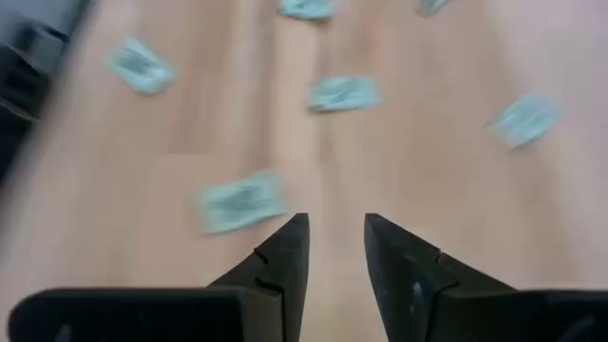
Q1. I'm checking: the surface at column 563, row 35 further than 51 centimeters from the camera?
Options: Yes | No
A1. No

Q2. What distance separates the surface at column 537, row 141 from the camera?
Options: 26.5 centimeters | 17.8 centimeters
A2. 26.5 centimeters

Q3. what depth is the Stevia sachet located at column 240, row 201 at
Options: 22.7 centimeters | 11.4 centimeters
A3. 22.7 centimeters

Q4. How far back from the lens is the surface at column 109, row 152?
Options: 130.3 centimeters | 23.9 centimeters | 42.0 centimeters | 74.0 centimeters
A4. 23.9 centimeters

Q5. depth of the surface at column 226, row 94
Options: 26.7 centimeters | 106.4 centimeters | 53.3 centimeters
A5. 26.7 centimeters

